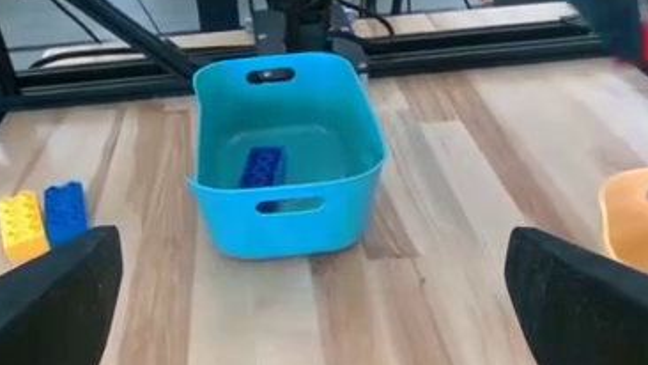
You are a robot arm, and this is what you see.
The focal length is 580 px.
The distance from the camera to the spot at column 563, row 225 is 47.4 centimetres.
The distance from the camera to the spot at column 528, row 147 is 56.3 centimetres.
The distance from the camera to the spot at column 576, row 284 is 9.0 centimetres.
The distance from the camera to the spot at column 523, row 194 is 50.7 centimetres.
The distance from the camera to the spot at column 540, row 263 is 9.9 centimetres.
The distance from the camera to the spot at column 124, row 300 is 41.1 centimetres.
